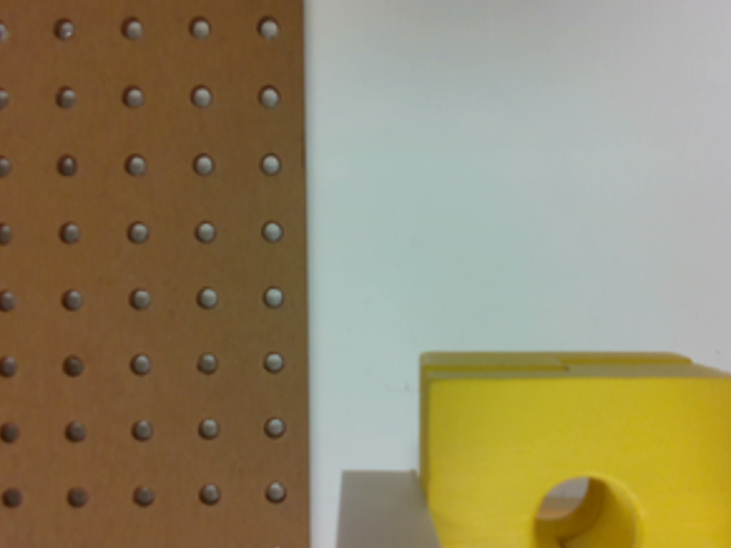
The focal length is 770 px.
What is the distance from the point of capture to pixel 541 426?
0.115 m

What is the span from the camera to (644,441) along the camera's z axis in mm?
116

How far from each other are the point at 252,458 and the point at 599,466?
0.202 m

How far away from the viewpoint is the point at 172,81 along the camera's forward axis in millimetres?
293

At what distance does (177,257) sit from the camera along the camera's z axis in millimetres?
295

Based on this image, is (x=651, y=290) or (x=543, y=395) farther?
(x=651, y=290)

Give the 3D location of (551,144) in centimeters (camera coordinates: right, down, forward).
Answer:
(7.1, -4.9, 29.4)

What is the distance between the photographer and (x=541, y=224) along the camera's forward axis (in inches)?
11.62

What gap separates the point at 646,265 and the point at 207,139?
174 mm

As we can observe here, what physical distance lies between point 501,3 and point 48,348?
0.215 meters

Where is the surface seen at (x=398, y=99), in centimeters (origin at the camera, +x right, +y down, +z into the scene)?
(1.2, -6.7, 29.5)

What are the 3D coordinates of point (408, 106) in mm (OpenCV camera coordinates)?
(16, -64, 295)

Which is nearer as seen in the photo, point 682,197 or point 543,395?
point 543,395

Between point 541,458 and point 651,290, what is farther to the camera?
point 651,290

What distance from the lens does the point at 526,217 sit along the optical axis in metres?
0.295

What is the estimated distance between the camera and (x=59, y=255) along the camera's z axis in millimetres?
296

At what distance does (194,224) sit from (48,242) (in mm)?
55

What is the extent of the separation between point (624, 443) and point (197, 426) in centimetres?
21.1

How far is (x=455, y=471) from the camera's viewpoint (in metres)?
0.116

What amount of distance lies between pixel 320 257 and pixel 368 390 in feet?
0.180

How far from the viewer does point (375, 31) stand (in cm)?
29.4
